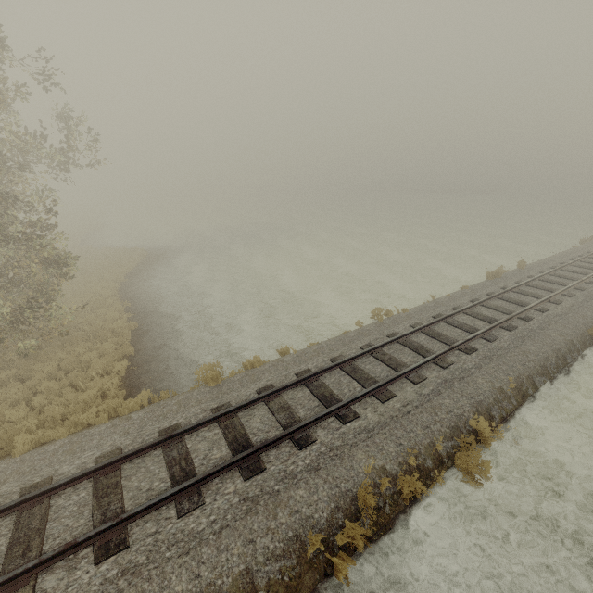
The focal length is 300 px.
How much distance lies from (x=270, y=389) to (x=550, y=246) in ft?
102

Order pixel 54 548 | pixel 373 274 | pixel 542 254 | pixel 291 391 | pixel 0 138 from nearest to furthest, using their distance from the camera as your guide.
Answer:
pixel 54 548
pixel 291 391
pixel 0 138
pixel 373 274
pixel 542 254

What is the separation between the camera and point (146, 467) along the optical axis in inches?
271

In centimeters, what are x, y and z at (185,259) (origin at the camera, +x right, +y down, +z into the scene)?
(-966, -319, 2586)

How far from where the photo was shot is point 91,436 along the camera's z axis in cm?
796

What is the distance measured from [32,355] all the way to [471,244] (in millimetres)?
33552

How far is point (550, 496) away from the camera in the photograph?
7055mm

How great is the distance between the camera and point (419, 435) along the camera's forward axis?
7613 millimetres

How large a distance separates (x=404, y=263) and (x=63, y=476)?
23.6m

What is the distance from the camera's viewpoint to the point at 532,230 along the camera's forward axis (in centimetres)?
3334

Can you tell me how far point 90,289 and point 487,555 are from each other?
21115 mm

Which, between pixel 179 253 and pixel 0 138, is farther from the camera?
pixel 179 253

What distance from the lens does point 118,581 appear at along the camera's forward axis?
16.5 ft

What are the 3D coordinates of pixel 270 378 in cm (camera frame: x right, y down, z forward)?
(-87, 269, 974)

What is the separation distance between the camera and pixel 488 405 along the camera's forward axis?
8.68 metres

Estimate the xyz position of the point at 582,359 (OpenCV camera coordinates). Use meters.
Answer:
(10.94, 2.43, 11.35)

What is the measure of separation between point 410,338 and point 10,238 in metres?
14.8

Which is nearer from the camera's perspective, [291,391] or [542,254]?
[291,391]

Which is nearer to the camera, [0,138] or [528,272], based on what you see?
[0,138]

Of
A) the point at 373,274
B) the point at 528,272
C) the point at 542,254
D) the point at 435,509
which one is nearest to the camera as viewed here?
the point at 435,509

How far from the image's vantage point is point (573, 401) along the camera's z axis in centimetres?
993
